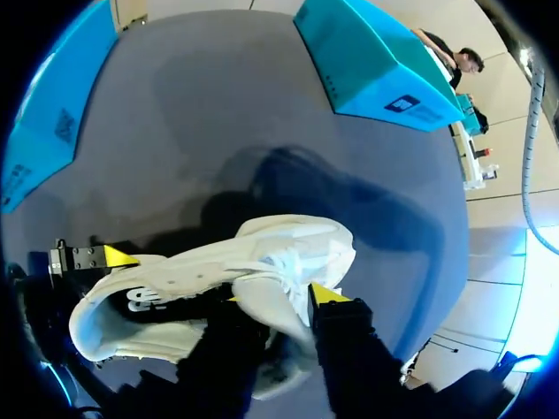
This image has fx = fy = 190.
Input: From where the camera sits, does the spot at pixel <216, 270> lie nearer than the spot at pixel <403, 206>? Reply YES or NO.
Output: YES
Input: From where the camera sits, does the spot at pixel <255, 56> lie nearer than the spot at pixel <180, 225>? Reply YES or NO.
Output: NO
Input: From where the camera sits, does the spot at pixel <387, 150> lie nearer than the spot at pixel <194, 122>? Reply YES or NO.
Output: NO
